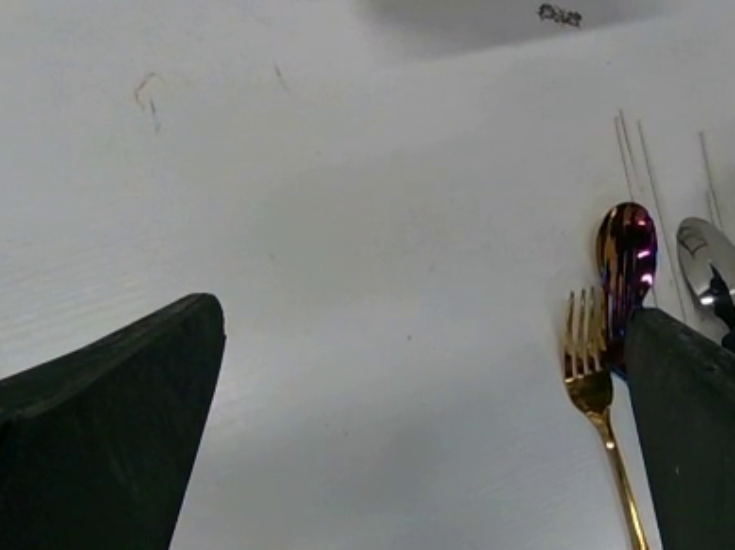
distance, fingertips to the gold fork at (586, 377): 25.2 centimeters
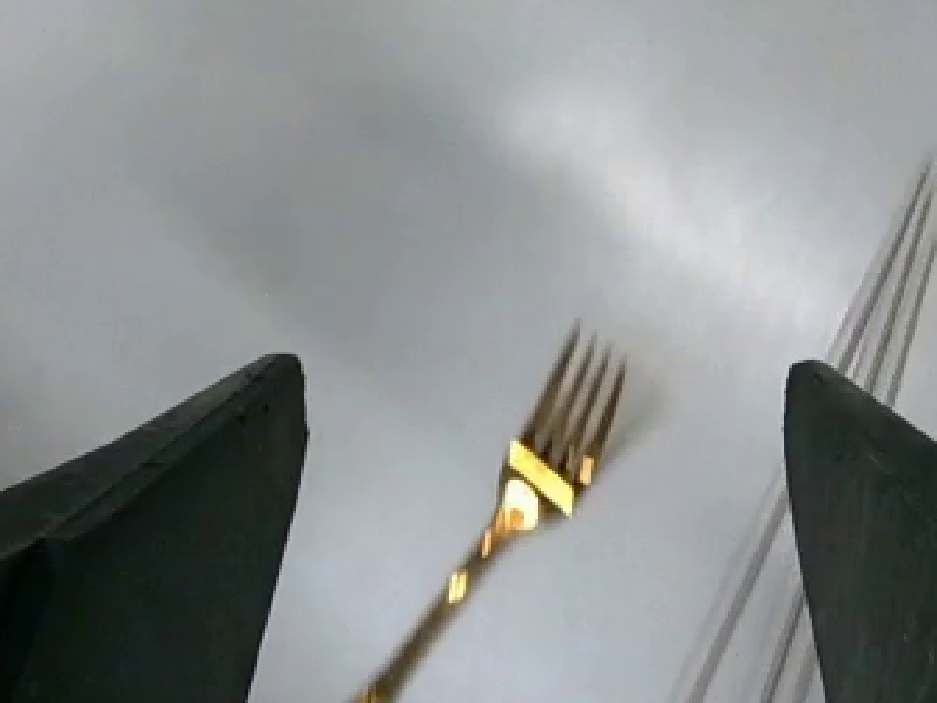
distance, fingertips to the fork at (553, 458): 19.5 centimeters
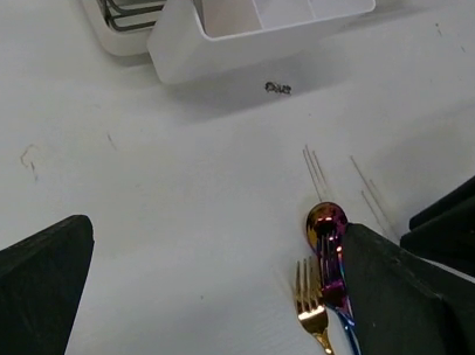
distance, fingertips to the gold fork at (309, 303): 26.0 centimeters
